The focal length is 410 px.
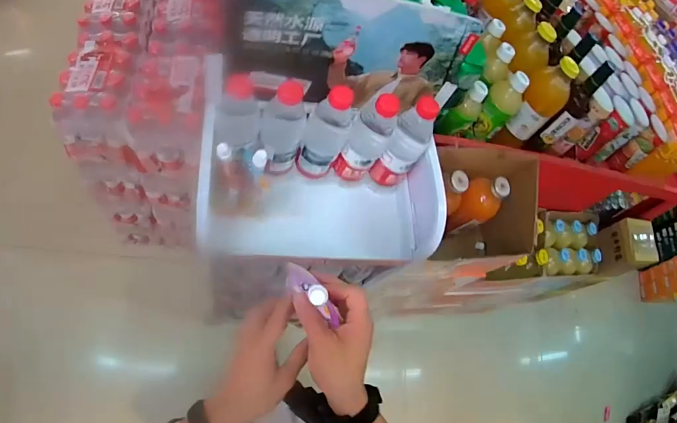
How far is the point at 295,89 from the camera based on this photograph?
493mm

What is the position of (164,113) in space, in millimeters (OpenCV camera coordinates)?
(-313, -184, 677)

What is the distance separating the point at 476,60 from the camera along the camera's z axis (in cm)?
58.4

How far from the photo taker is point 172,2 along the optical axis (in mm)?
816

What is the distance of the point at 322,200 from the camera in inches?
27.69

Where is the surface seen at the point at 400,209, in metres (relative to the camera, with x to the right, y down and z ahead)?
(0.111, -0.003, 0.723)

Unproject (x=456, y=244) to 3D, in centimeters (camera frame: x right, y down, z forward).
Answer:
(28.7, 7.7, 94.2)

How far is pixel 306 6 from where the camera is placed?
41.4cm

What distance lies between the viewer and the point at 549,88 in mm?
673

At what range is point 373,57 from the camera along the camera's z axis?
50.1cm

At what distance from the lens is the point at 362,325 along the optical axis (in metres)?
0.416

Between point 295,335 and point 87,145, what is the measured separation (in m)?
0.671

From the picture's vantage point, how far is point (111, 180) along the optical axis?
0.964 m
